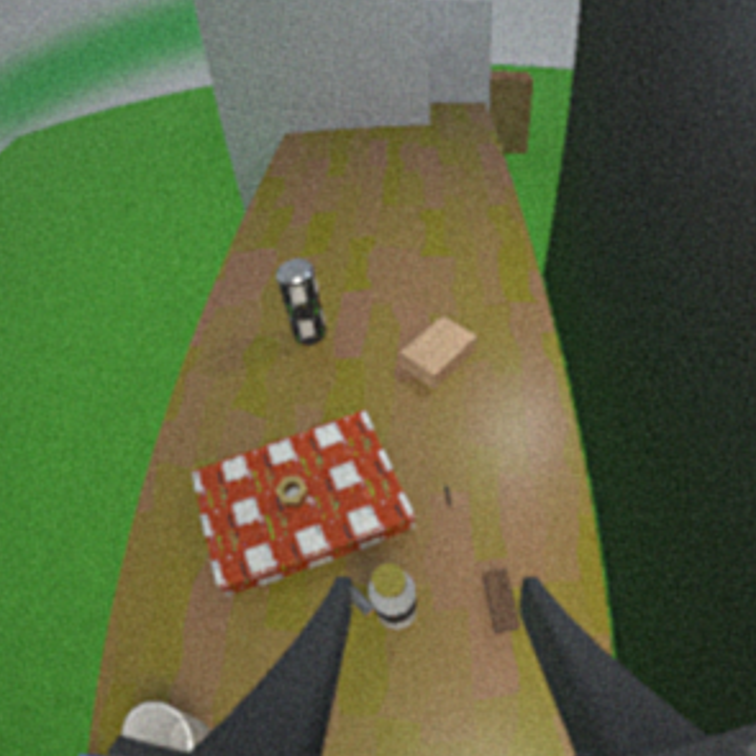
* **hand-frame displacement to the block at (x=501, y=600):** 0.091 m right, then 0.201 m down, then 0.342 m forward.
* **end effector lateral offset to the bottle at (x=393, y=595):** 0.021 m left.
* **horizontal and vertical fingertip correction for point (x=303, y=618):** 0.124 m left, then 0.233 m down.
